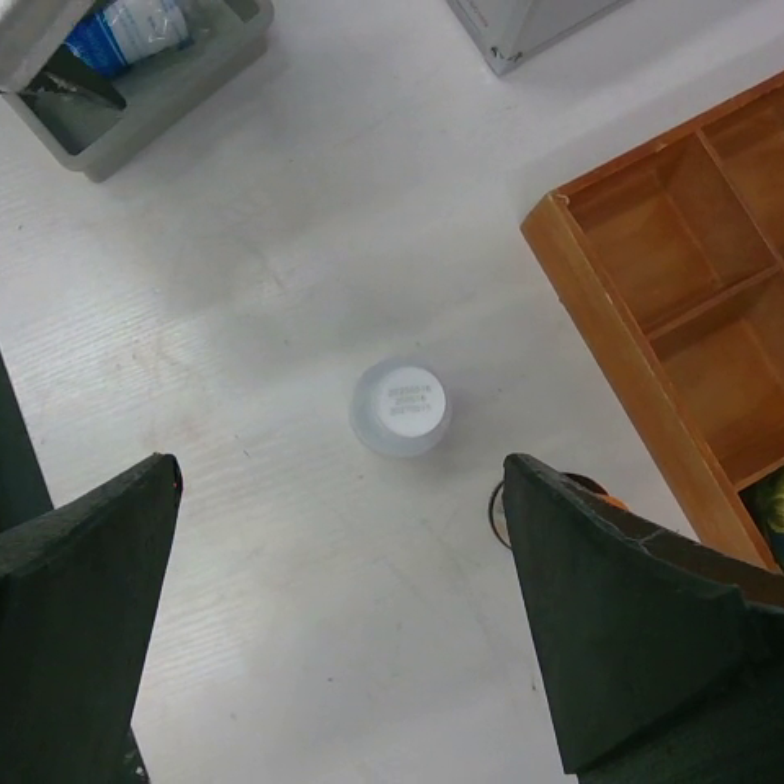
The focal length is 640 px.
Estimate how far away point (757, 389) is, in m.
0.356
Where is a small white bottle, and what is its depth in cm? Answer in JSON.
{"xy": [400, 404], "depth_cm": 25.4}
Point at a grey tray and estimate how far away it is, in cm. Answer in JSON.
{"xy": [89, 138], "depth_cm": 36.4}
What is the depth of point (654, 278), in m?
0.361
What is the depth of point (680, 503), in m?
0.348
